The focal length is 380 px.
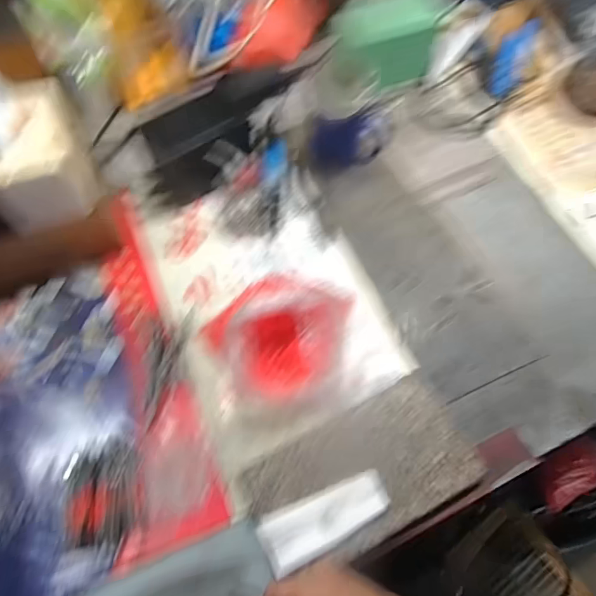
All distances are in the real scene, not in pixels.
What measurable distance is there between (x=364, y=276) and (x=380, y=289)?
0.030 m

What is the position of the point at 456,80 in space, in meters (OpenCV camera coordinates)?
(0.289, -0.393, 0.736)

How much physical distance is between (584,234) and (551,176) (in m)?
0.112

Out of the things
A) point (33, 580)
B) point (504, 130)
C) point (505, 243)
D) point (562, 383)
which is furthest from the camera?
point (504, 130)

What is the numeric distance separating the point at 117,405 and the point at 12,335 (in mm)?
193

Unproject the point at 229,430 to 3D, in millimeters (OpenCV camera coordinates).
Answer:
(-84, 162, 448)

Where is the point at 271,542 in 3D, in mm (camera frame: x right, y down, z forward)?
(-28, 252, 369)

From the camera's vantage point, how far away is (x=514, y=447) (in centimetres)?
43.8

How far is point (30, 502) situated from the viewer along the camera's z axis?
419mm

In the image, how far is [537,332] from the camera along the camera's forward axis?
504mm

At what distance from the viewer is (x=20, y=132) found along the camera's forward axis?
43.0 centimetres

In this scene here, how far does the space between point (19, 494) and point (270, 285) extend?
0.385 meters

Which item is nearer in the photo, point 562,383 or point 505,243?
point 562,383

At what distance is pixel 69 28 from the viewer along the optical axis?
2.044 feet

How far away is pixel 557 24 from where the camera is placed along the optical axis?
0.780m

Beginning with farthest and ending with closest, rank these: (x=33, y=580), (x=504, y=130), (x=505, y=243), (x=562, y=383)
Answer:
(x=504, y=130) → (x=505, y=243) → (x=562, y=383) → (x=33, y=580)

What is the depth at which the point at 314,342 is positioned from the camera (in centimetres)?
46.3

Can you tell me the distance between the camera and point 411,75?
0.751m

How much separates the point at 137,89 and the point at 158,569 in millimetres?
765

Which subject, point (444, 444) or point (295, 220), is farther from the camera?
point (295, 220)

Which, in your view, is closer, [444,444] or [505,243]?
[444,444]

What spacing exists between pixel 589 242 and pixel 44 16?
89.1cm

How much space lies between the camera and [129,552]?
390 mm
